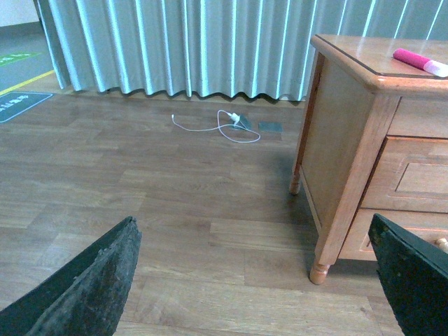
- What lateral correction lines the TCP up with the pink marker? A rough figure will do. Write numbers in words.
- right two hundred ninety-one millimetres
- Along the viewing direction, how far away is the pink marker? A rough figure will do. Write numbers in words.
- three hundred ninety millimetres
